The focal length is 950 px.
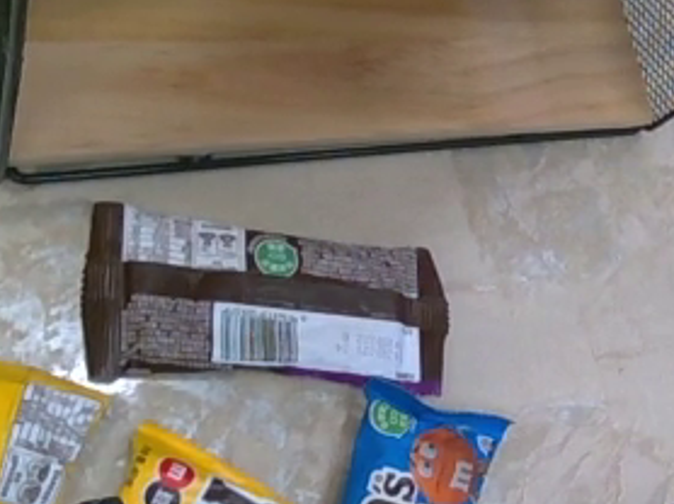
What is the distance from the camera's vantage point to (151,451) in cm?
32.3

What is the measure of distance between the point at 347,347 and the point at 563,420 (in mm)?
110

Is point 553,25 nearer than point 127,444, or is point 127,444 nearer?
point 127,444

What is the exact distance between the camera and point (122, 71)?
0.357 metres

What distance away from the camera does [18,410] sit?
302mm

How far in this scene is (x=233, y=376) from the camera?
1.161 ft

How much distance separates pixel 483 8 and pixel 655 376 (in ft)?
0.602

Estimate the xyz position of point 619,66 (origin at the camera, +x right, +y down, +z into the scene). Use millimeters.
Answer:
(134, -87, 447)

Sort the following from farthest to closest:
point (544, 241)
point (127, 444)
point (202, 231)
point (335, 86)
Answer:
point (544, 241) → point (335, 86) → point (202, 231) → point (127, 444)

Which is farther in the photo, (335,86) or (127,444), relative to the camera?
(335,86)

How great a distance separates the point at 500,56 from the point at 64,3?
179 mm

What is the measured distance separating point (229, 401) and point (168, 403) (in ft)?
0.072

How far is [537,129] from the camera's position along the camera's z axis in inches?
16.64

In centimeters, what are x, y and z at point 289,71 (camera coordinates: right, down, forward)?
(-1.7, -6.9, 38.2)

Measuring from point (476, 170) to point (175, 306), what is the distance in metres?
0.153

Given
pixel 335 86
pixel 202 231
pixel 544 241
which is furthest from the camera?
pixel 544 241

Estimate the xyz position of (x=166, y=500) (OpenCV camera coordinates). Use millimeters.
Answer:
(-57, 83, 316)

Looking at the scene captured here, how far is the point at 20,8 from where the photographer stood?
24.3 cm

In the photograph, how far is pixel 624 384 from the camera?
416 millimetres

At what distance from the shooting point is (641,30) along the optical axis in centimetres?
45.4

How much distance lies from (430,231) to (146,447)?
0.150 metres

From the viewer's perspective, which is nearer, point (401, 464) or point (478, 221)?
point (401, 464)

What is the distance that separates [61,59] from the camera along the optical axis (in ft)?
1.152
